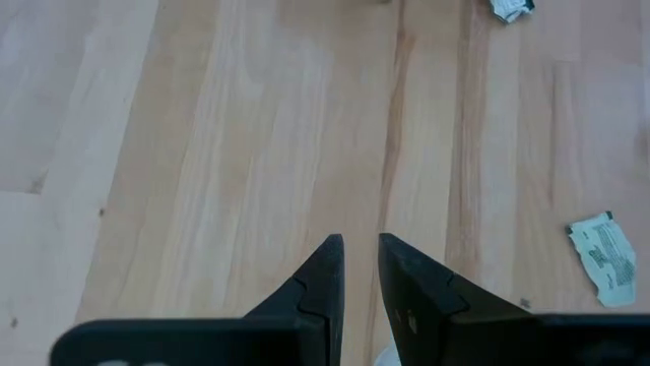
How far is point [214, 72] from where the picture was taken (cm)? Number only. 24.3
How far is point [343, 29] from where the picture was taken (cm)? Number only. 25.1
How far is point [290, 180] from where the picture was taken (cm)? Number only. 22.7
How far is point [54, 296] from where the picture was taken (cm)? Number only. 21.1
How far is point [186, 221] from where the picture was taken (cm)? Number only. 22.1
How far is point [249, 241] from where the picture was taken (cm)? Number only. 21.9
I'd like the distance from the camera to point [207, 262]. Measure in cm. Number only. 21.6
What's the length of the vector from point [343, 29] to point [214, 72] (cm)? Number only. 10.3
